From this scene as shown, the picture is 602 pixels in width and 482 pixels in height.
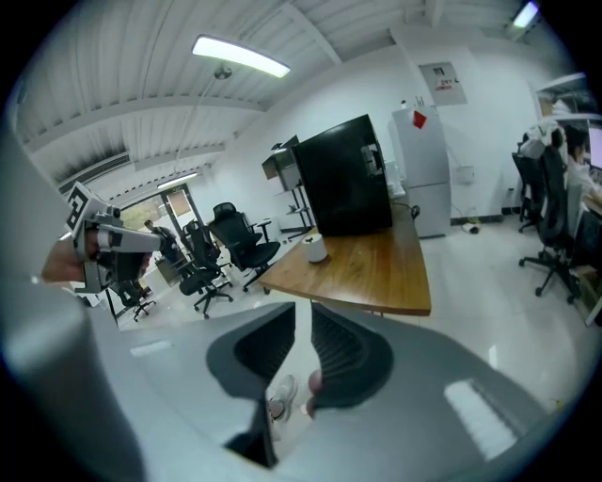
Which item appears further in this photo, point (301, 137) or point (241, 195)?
point (241, 195)

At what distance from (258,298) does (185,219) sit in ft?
14.496

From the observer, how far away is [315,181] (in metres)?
0.630

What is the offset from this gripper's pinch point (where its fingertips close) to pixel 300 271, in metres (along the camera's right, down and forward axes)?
(-0.002, 0.085, 0.431)

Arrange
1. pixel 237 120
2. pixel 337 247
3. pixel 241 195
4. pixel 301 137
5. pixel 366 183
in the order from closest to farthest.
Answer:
pixel 366 183
pixel 337 247
pixel 301 137
pixel 237 120
pixel 241 195

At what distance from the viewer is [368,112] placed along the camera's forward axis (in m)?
1.480

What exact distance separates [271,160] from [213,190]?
323.1 centimetres

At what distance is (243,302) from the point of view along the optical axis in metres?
1.608

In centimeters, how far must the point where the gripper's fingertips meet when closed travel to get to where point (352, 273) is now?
36.7

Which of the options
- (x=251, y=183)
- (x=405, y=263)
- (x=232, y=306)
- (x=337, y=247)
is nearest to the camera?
(x=405, y=263)

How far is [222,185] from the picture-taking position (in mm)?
4172

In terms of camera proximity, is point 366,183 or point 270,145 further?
point 270,145

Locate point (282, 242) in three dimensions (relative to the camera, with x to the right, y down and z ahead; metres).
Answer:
(-0.436, 0.139, 3.049)

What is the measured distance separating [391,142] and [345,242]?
1827mm

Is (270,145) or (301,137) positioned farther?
(270,145)

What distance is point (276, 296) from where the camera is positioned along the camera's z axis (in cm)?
155.0

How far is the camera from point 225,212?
167.1 cm

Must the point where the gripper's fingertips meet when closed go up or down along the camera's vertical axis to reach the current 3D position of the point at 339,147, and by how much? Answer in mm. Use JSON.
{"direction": "up", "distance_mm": 409}

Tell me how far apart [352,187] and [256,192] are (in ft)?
10.878

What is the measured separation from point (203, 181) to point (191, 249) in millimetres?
3844

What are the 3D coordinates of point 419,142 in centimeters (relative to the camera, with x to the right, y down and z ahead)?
(119.2, -95.8, 105.0)

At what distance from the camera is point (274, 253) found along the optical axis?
1640 millimetres

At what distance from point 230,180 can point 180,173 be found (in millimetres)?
1879

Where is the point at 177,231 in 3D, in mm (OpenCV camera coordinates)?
(-4134, -160, 3779)

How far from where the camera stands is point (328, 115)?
177.9cm

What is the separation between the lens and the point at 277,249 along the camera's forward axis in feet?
5.596

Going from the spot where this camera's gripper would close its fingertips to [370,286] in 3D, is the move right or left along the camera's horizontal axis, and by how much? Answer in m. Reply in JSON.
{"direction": "right", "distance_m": 0.191}
